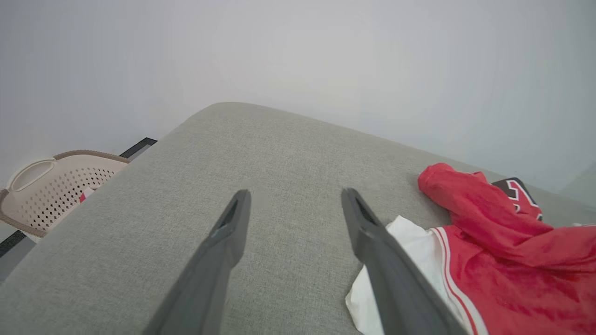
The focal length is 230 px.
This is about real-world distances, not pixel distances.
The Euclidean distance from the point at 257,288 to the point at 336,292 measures 2.9 inches.
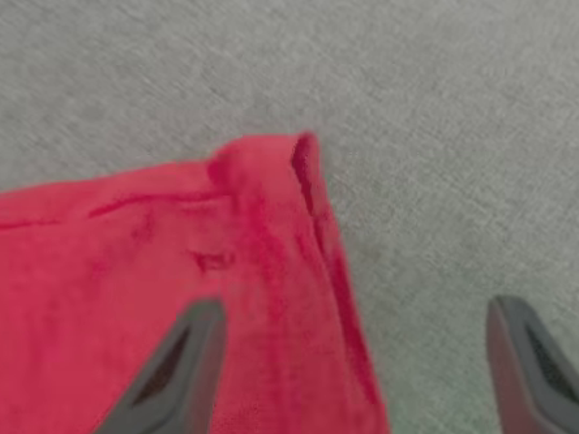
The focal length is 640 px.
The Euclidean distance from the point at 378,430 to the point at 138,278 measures 2.8 inches.
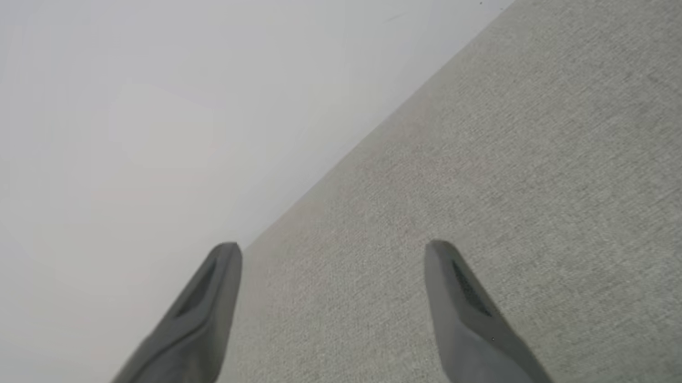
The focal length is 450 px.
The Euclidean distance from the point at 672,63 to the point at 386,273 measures 7.1 inches.
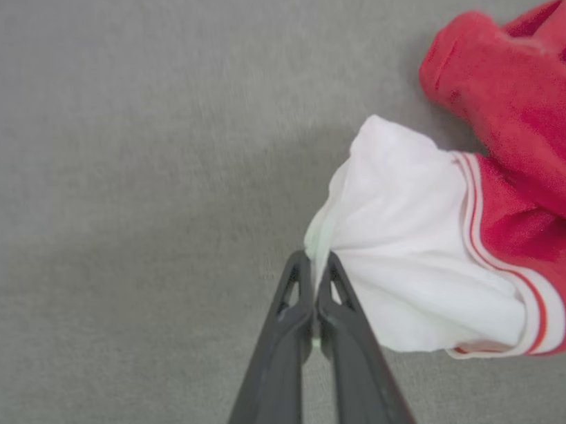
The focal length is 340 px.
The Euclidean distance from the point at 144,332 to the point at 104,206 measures 3.3 inches.
